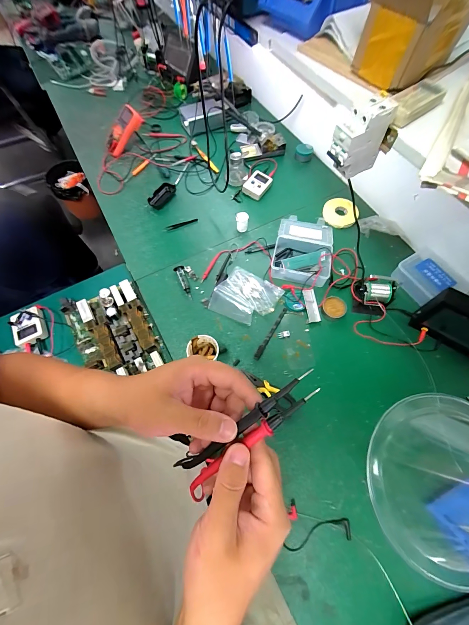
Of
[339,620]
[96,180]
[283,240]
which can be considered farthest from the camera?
[96,180]

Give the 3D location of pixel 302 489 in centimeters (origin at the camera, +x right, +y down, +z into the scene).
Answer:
(14.7, 38.4, 60.6)

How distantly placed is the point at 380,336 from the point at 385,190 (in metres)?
0.429

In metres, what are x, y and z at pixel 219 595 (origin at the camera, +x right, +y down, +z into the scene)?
(-0.010, 0.191, 0.191)

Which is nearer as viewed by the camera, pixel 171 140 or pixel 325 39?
pixel 325 39

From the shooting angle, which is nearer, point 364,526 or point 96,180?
point 364,526

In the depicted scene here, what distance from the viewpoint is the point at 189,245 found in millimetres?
893

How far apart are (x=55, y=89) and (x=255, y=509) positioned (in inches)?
68.68

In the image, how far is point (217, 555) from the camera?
0.643 feet

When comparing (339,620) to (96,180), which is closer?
(339,620)

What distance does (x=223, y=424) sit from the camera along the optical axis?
0.774 ft

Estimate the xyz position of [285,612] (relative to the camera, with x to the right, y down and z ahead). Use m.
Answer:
(0.196, 1.136, 1.062)

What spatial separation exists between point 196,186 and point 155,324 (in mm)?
551

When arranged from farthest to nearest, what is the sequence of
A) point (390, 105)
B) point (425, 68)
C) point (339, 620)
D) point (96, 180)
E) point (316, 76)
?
point (96, 180) > point (339, 620) > point (316, 76) > point (425, 68) > point (390, 105)

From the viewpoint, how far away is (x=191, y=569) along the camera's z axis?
0.199m

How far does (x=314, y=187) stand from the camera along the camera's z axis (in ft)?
3.278

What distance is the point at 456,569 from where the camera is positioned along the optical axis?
32.7 centimetres

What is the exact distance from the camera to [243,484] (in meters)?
0.218

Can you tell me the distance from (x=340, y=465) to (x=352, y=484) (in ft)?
0.140

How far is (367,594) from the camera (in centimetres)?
52.8

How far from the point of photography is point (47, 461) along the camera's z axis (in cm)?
22.4

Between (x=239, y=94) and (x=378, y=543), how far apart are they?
5.263ft

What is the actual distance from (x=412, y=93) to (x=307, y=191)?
635 millimetres
